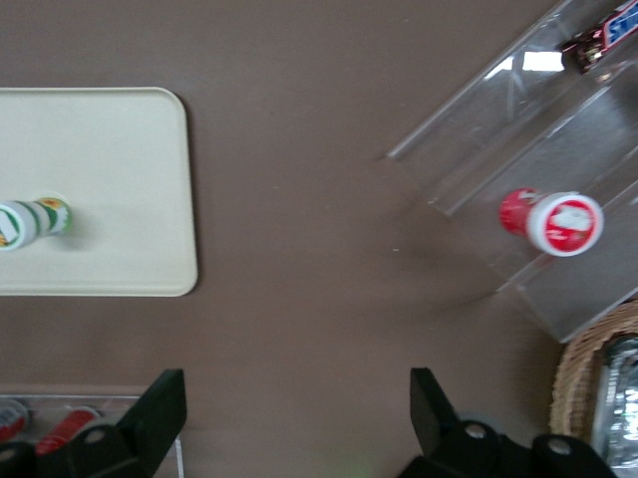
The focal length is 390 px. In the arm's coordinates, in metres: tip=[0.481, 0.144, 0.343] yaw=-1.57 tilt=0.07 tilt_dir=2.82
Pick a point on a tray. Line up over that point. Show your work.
Tray: pixel (120, 179)
Spot straight below the gripper: (323, 227)
Error right in the picture: about -0.260 m
Error up in the picture: about 0.067 m
Picture right, in the arm's axes = (cos(yaw), sin(yaw)) = (cos(-1.57), sin(-1.57)) = (0.001, -1.000)
Picture up, in the arm's axes = (-sin(yaw), cos(yaw)) = (1.000, 0.001)
Move = error right * picture right + error up * picture up = -0.260 * (0.001, -1.000) + 0.067 * (1.000, 0.001) = (0.067, 0.260) m
Goal = tip + move = (0.481, 0.144) + (0.067, 0.260) = (0.548, 0.404) m
Distance to move = sqrt(0.067^2 + 0.260^2) = 0.268 m
Lined up to begin with (within 0.02 m)? 0.268 >= 0.02, so no
